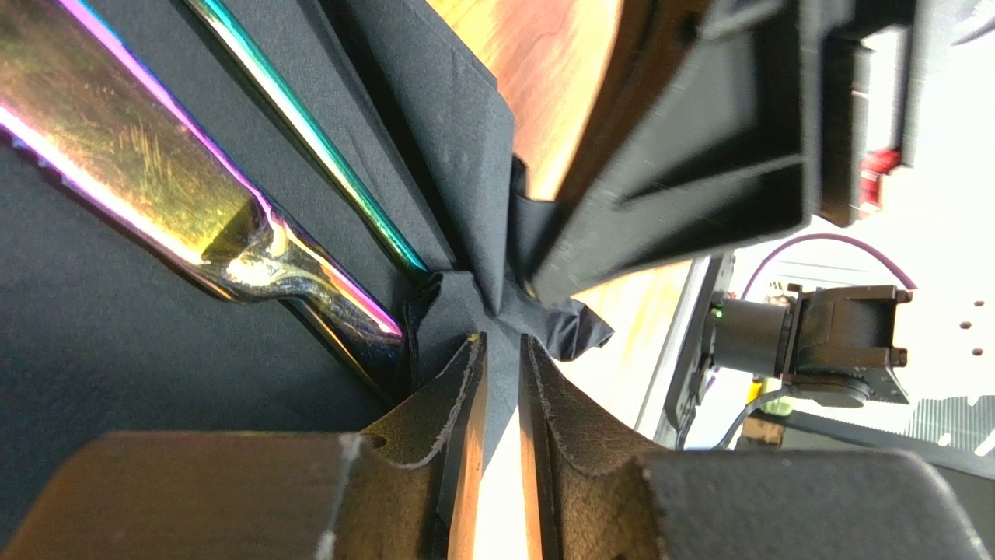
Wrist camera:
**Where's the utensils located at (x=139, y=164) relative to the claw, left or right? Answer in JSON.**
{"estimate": "left"}

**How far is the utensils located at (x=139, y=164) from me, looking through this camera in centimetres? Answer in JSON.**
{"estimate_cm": 7.6}

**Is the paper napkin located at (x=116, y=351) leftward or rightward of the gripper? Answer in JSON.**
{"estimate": "left"}

